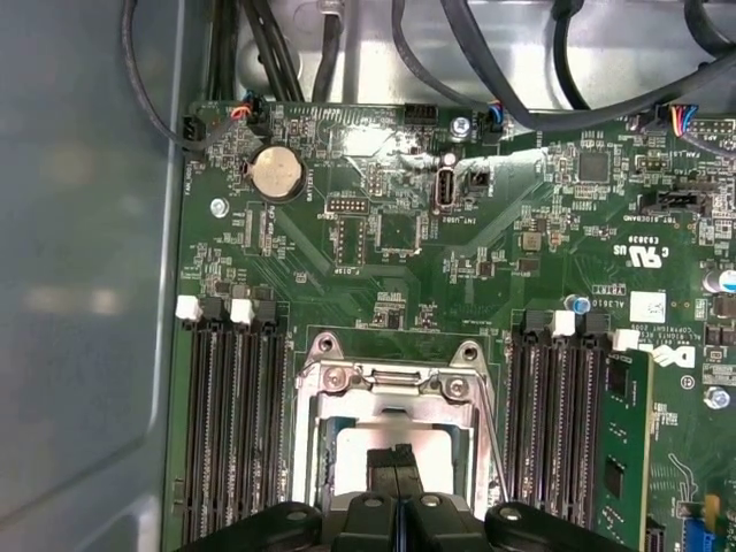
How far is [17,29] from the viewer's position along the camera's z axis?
0.351ft

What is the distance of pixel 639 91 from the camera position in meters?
0.19

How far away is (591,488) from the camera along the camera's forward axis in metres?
0.17

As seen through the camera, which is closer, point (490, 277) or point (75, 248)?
point (75, 248)

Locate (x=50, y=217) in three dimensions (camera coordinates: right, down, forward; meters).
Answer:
(-0.083, -0.017, 0.119)

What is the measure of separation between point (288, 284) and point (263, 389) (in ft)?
0.14

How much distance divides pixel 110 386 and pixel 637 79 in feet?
0.77

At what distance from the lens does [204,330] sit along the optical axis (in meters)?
0.18

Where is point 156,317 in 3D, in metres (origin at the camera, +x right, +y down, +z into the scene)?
(-0.081, 0.014, 0.176)

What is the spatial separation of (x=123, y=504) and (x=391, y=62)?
0.660 ft

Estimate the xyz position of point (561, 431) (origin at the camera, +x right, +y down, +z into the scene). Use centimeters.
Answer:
(7.4, 5.7, 17.0)

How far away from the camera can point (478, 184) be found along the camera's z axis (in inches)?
6.73

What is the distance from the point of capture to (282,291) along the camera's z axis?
18.2cm

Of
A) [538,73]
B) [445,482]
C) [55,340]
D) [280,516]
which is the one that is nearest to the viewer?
[280,516]

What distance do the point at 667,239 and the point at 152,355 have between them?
0.20 metres

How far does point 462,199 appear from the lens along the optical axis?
178 millimetres

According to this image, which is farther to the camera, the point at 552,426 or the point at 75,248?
the point at 552,426

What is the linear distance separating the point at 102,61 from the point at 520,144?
146mm

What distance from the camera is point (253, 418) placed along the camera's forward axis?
17.8 cm

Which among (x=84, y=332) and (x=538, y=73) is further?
(x=538, y=73)

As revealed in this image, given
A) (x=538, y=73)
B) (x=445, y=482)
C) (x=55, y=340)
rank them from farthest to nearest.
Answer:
(x=538, y=73)
(x=445, y=482)
(x=55, y=340)

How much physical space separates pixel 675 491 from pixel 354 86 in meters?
0.20

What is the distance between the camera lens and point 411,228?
179mm
